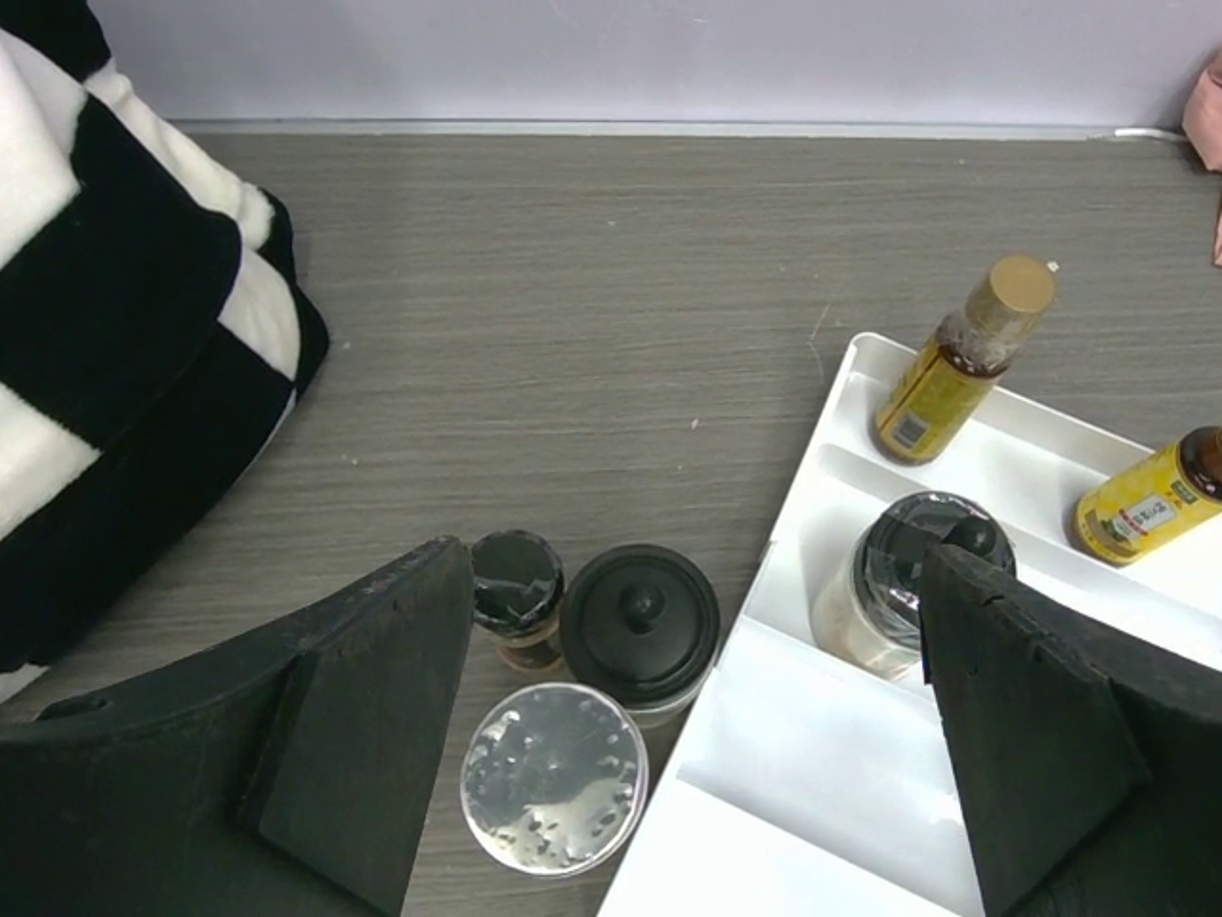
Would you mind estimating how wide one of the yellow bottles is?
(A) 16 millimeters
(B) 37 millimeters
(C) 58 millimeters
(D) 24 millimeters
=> (B) 37 millimeters
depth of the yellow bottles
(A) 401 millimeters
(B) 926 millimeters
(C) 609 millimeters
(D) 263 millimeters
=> (A) 401 millimeters
